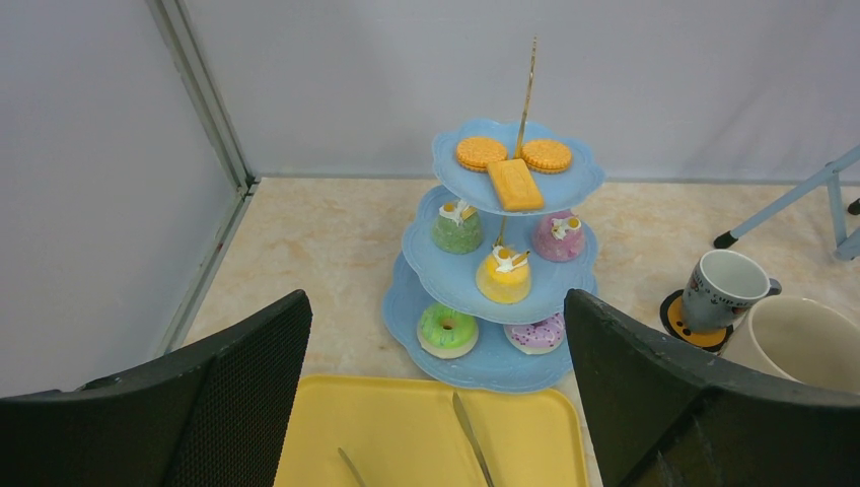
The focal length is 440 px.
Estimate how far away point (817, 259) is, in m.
0.59
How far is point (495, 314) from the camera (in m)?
0.41
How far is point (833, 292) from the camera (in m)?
0.55
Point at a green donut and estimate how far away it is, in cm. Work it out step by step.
Pixel: (446, 325)
Endpoints: (420, 322), (473, 344)
Size in pixels = √((473 - 420)² + (344 - 322)²) = 57 px
Actual size ≈ 6.4 cm
Depth = focal length · actual size / size in pixels = 440 · 6.4 / 57 = 49.4 cm
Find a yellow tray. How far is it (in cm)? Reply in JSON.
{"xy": [386, 418], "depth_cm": 44.9}
